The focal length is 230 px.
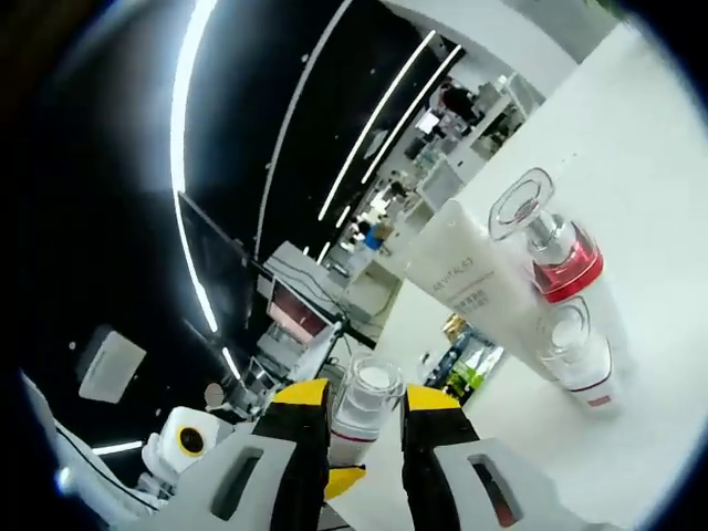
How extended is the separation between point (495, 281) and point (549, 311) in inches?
1.28

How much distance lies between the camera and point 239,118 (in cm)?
183.7

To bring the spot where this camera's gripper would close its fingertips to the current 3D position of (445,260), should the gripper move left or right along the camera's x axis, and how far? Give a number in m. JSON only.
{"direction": "right", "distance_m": 0.027}

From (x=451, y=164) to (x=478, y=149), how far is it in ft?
1.917

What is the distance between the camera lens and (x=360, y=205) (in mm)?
5165

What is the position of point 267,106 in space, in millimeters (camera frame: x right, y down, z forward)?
(-1173, -1966, 2010)

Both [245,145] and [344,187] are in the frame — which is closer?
[245,145]

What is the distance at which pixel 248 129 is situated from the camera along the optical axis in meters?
2.066

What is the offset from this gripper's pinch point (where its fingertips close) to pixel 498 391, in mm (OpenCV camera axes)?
(131, 71, 78)

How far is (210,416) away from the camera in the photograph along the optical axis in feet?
0.478

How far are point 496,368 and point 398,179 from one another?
16.334 feet

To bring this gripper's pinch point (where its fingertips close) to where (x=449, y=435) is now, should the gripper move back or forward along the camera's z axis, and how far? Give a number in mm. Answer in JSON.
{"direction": "back", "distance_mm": 66}

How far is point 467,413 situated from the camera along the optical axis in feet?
0.730

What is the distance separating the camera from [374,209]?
4968 millimetres

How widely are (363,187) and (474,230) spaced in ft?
17.445

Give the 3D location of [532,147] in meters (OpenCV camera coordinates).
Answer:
(0.459, -0.359, 0.462)

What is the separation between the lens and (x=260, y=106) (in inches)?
76.19

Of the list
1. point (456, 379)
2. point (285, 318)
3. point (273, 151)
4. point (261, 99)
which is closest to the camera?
point (456, 379)

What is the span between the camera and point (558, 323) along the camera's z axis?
0.077 metres

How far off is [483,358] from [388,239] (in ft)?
9.103

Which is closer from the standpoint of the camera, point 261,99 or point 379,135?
point 261,99

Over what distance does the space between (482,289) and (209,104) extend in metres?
2.588

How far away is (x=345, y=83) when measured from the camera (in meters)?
2.777

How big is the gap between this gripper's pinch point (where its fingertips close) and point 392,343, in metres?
0.495

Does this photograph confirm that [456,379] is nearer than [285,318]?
Yes

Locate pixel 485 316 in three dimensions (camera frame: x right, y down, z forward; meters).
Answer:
(0.066, 0.023, 0.120)

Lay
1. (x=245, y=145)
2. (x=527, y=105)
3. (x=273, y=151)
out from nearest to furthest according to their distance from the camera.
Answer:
(x=527, y=105), (x=245, y=145), (x=273, y=151)
